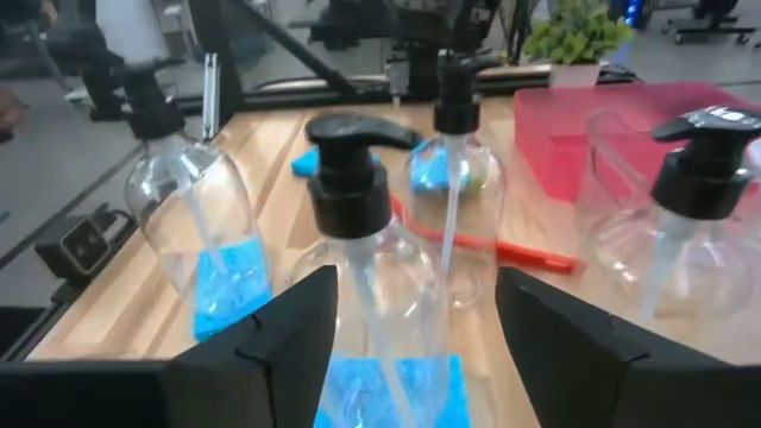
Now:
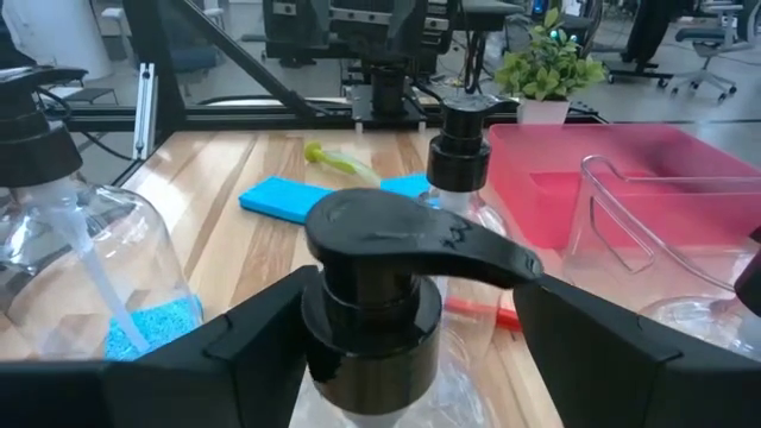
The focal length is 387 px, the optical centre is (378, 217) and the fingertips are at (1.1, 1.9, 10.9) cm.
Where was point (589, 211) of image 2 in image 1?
[590, 160]
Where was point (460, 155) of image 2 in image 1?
[457, 104]
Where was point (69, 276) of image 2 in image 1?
[178, 209]
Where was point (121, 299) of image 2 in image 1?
[211, 230]
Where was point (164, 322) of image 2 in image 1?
[237, 257]
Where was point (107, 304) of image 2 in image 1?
[200, 235]
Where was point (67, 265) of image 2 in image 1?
[176, 200]
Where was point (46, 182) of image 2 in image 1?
[165, 136]
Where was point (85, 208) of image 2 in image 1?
[187, 156]
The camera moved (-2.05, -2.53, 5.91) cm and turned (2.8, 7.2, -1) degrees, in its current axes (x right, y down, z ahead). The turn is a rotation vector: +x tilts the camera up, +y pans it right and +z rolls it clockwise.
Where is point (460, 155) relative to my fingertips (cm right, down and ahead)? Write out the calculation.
In image 1: (457, 104)
Lens distortion: small
Without the rotation = (457, 104) rotated by (-2.8, -7.2, 1) degrees = (408, 127)
Disparity in x = 408 - 460 = -52 px
Pixels from centre = 408 - 378 = 30 px
Depth = (focal length × move right - pixels from centre × move ahead) / disparity = (387 × (-2.05) - 30 × 5.91) / (-52) = (-793.35 - 177.3) / (-52) = -970.65 / (-52) = 18.7 cm
Right of the camera = (x - centre x) × depth / focal length = (460 - 378) × 18.7 / 387 = 4.0 cm
Down from the camera = (y - centre y) × depth / focal length = (155 - 217) × 18.7 / 387 = -3.0 cm
Offset = (right, down, depth) - fingertips = (4.0, -3.0, 18.7) - (1.1, 1.9, 10.9) = (2.9, -4.9, 7.8) cm
Would closing now pinch that exact spot? no
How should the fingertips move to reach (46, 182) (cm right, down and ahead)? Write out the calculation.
In image 1: (165, 136)
Lens distortion: small
Without the rotation = (165, 136) rotated by (-2.8, -7.2, 1) degrees = (101, 145)
Disparity in x = 101 - 46 = 55 px
Pixels from centre = 101 - 378 = -277 px
Depth = (focal length × move right - pixels from centre × move ahead) / disparity = (387 × (-2.05) - (-277) × 5.91) / 55 = (-793.35 - (-1637.07)) / 55 = 843.72 / 55 = 15.3 cm
Right of the camera ≈ -13.3 cm
Down from the camera ≈ -1.4 cm
Offset = (right, down, depth) - fingertips = (-13.3, -1.4, 15.3) - (1.1, 1.9, 10.9) = (-14.4, -3.3, 4.4) cm
Would closing now pinch that exact spot? no
